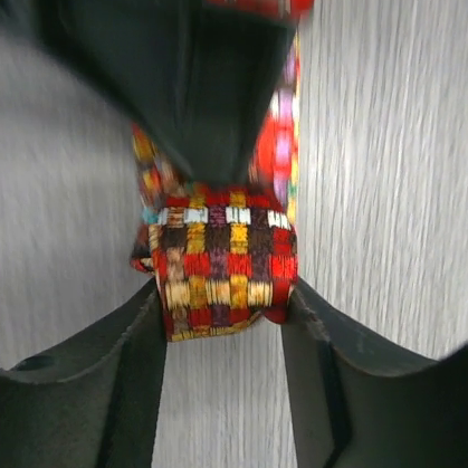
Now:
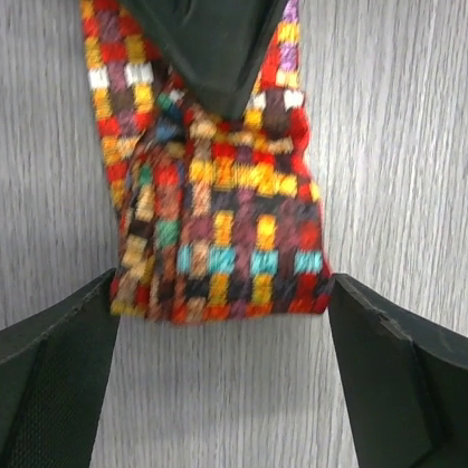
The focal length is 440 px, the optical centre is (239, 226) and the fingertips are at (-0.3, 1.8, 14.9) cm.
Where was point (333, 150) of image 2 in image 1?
[322, 132]
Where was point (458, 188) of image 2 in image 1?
[445, 165]
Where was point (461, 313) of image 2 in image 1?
[452, 287]
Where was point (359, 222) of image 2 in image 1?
[348, 199]
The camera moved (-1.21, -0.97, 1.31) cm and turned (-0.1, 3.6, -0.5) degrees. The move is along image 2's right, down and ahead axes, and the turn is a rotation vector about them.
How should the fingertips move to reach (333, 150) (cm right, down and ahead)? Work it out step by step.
In image 1: (322, 132)
Lens distortion: small
Corrected for the turn = (322, 132) rotated by (0.1, -3.6, 0.5) degrees = (295, 133)
Parallax in x = 295 − 333 = -38 px
Pixels from centre = 295 − 239 = 56 px
Depth = (focal length × move right − pixels from centre × move ahead) ÷ parallax = (440 × (-1.21) − 56 × 1.31) ÷ (-38) = (-532.4 − 73.36) ÷ (-38) = -605.76 ÷ (-38) = 15.9 cm
Right of the camera = (x − centre x) × depth ÷ focal length = (333 − 239) × 15.9 ÷ 440 = 3.4 cm
Down from the camera = (y − centre y) × depth ÷ focal length = (150 − 226) × 15.9 ÷ 440 = -2.7 cm
From the fingertips = (right, down, depth) − fingertips = (3.4, -2.7, 15.9) − (-0.3, 1.8, 14.9) = (3.7, -4.5, 1.0) cm
Between the fingers? no
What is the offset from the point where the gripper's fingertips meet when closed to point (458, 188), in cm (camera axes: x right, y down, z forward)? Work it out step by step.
In image 1: (445, 165)
Lens distortion: small
Corrected for the turn = (445, 165) rotated by (0.1, -3.6, 0.5) degrees = (413, 167)
Parallax in x = 413 − 458 = -45 px
Pixels from centre = 413 − 239 = 174 px
Depth = (focal length × move right − pixels from centre × move ahead) ÷ parallax = (440 × (-1.21) − 174 × 1.31) ÷ (-45) = (-532.4 − 227.94) ÷ (-45) = -760.34 ÷ (-45) = 16.9 cm
Right of the camera = (x − centre x) × depth ÷ focal length = (458 − 239) × 16.9 ÷ 440 = 8.4 cm
Down from the camera = (y − centre y) × depth ÷ focal length = (188 − 226) × 16.9 ÷ 440 = -1.5 cm
From the fingertips = (right, down, depth) − fingertips = (8.4, -1.5, 16.9) − (-0.3, 1.8, 14.9) = (8.7, -3.3, 2.0) cm
Between the fingers? no
